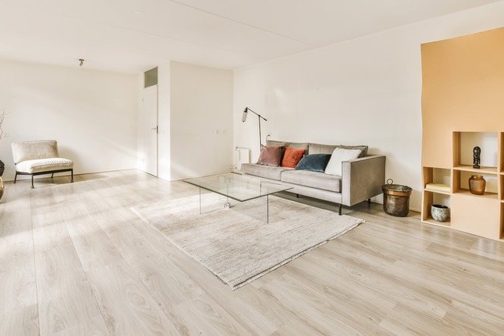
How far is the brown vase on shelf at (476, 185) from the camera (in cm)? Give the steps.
Edge pixels: (477, 174), (477, 195)
Physical size ≈ 22.0 cm
Size in pixels = 195 - 174 = 21 px
Focal length ≈ 290 px
Distance = focal length · physical size / size in pixels = 290 · 22.0 / 21 = 303.8 cm
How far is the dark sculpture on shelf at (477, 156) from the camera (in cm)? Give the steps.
Edge pixels: (476, 146), (476, 168)
Physical size ≈ 25.0 cm
Size in pixels = 168 - 146 = 22 px
Distance = focal length · physical size / size in pixels = 290 · 25.0 / 22 = 329.5 cm
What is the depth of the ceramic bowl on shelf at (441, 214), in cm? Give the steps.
Edge pixels: (430, 212), (449, 212)
Physical size ≈ 22.5 cm
Size in pixels = 449 - 430 = 19 px
Distance = focal length · physical size / size in pixels = 290 · 22.5 / 19 = 343.4 cm
